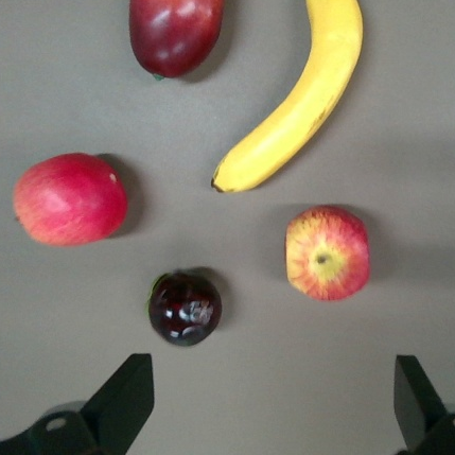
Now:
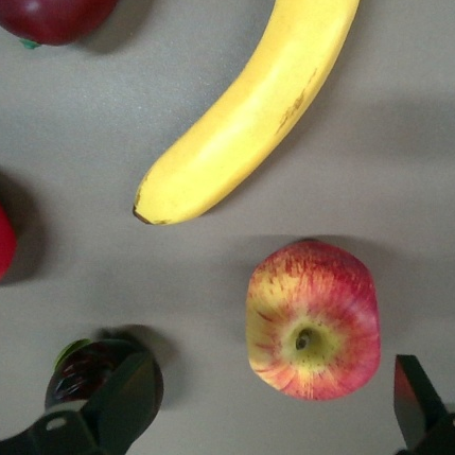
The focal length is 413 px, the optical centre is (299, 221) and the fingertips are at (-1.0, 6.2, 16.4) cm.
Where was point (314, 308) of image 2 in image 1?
[329, 237]
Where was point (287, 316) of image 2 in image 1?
[313, 242]
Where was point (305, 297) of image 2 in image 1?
[324, 230]
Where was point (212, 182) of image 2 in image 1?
[266, 164]
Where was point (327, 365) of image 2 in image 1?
[336, 275]
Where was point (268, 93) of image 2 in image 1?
[303, 110]
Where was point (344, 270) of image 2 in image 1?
[347, 217]
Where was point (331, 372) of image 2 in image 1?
[339, 279]
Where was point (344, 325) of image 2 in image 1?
[347, 248]
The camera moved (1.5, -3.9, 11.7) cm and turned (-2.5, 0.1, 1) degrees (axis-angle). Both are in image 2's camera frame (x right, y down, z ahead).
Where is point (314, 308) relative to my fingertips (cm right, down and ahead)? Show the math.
Same point in image 1: (329, 237)
Lens distortion: small
With the camera's turn undone = (329, 237) rotated by (2.5, -0.1, -1) degrees = (328, 218)
Parallax in y = 218 - 308 = -90 px
Pixels from centre = 218 - 221 = -3 px
Depth = (focal length * move down - pixels from centre * move ahead) / parallax = (413 * (-3.9) - (-3) * 11.7) / (-90) = (-1610.7 - (-35.1)) / (-90) = -1575.6 / (-90) = 17.5 cm
Right of the camera = (x - centre x) * depth / focal length = (314 - 299) * 17.5 / 413 = 0.6 cm
Down from the camera = (y - centre y) * depth / focal length = (308 - 221) * 17.5 / 413 = 3.7 cm
Offset = (right, down, depth) - fingertips = (0.6, 3.7, 17.5) - (-1.0, 6.2, 16.4) = (1.6, -2.5, 1.1) cm
Is that point where the fingertips would close? no
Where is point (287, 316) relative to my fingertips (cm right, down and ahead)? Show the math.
Same point in image 1: (313, 242)
Lens distortion: small
With the camera's turn undone = (313, 242) rotated by (2.5, -0.1, -1) degrees = (312, 224)
Parallax in y = 224 - 316 = -92 px
Pixels from centre = 224 - 221 = 3 px
Depth = (focal length * move down - pixels from centre * move ahead) / parallax = (413 * (-3.9) - 3 * 11.7) / (-92) = (-1610.7 - 35.1) / (-92) = -1645.8 / (-92) = 17.9 cm
Right of the camera = (x - centre x) * depth / focal length = (287 - 299) * 17.9 / 413 = -0.5 cm
Down from the camera = (y - centre y) * depth / focal length = (316 - 221) * 17.9 / 413 = 4.1 cm
Offset = (right, down, depth) - fingertips = (-0.5, 4.1, 17.9) - (-1.0, 6.2, 16.4) = (0.5, -2.1, 1.5) cm
Is that point where the fingertips would close? no
